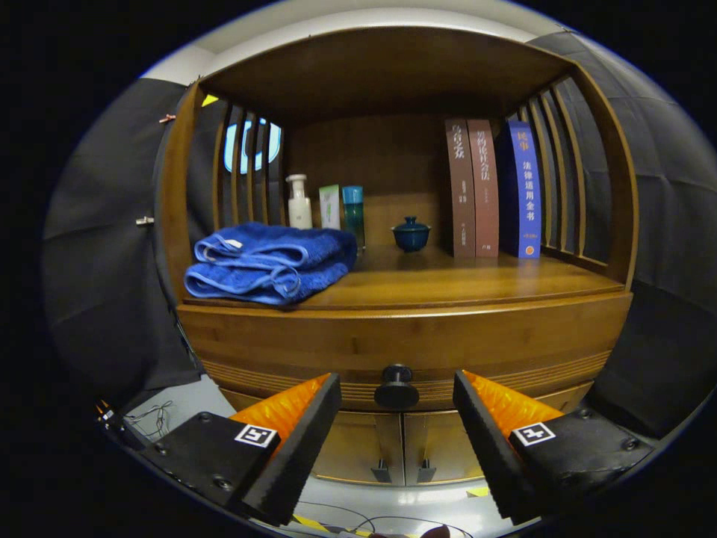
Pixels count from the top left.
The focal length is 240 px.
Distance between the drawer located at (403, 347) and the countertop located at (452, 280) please I'd say 10.3cm.
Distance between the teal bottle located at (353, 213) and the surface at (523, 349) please I'd say 36.4cm.
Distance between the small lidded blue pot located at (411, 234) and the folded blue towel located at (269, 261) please I'd say 25.6cm.
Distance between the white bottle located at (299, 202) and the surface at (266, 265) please I'd say 25.8cm.
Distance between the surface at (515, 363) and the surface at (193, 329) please I'd say 36.9cm.
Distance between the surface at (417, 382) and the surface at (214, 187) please I'd say 40.4cm.
